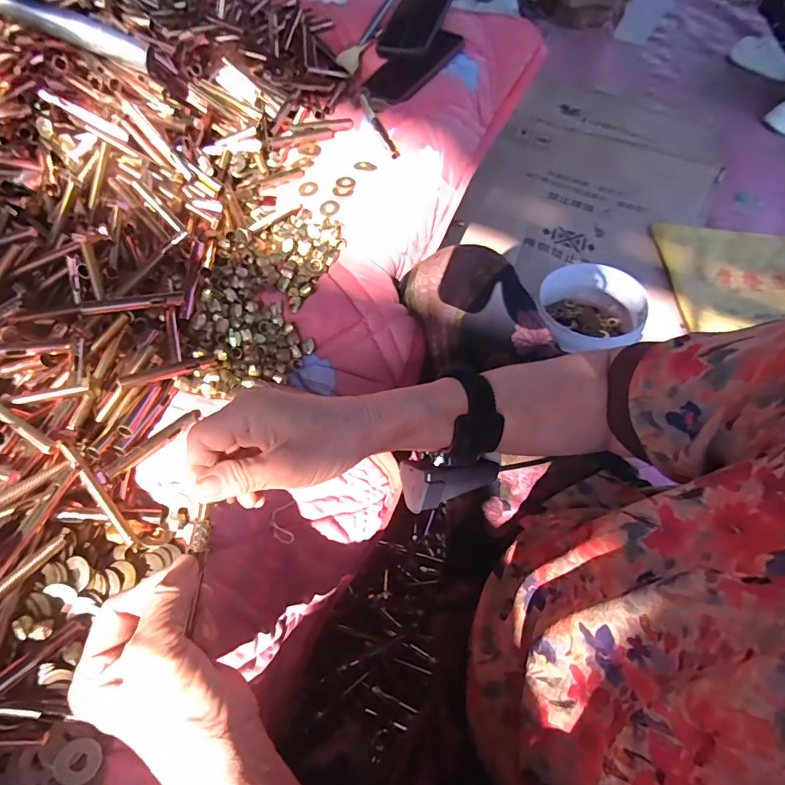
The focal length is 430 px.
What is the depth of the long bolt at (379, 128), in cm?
56.3
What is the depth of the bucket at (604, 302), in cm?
89.2
